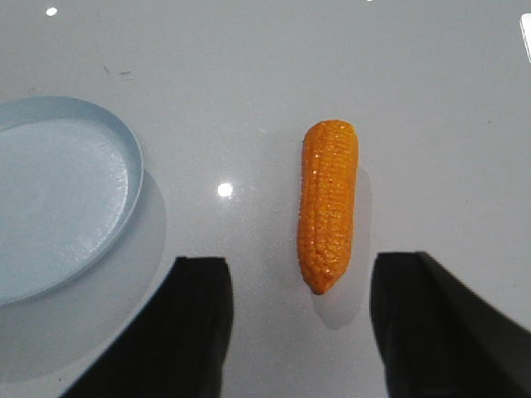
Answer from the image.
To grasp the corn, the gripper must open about 3.8 centimetres.
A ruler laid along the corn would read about 13.4 centimetres.
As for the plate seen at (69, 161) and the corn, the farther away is the plate.
